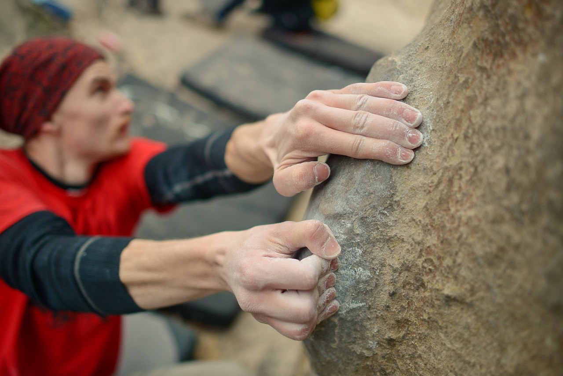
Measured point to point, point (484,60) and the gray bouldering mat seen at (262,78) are 2181 millimetres apart.
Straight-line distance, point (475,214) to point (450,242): 64 millimetres.
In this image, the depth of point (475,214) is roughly 973 millimetres.
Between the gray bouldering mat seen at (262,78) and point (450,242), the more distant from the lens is the gray bouldering mat seen at (262,78).
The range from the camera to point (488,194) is 957 millimetres.
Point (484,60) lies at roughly 989 millimetres from the camera.
